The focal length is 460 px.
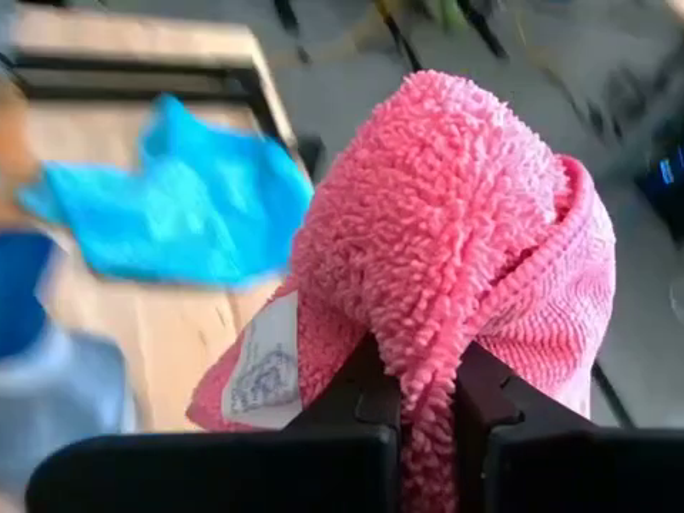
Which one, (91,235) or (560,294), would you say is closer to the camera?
(560,294)

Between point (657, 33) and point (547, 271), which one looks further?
point (657, 33)

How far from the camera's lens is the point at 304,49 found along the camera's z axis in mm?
2344

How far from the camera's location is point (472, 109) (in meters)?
0.10

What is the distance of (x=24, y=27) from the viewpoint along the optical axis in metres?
0.63

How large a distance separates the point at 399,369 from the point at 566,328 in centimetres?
4.6

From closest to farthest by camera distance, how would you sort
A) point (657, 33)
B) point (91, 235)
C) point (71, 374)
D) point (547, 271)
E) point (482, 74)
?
point (547, 271), point (71, 374), point (91, 235), point (482, 74), point (657, 33)

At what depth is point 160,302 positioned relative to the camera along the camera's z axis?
482 millimetres

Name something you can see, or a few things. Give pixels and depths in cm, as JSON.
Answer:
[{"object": "pink towel", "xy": [431, 362], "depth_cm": 7.8}]

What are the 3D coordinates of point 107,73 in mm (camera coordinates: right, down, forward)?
(-305, -239, 625)

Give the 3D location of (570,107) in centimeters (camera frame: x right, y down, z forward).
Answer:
(139.4, -90.7, 272.0)

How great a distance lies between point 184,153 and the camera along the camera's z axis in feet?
1.85

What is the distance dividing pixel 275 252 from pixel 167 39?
0.41 meters

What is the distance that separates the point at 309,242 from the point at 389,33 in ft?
9.56

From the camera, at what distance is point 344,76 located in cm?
231.6

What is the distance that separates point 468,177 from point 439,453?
5.3 centimetres

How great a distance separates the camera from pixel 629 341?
183.0cm

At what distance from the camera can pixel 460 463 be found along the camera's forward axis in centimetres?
7.1
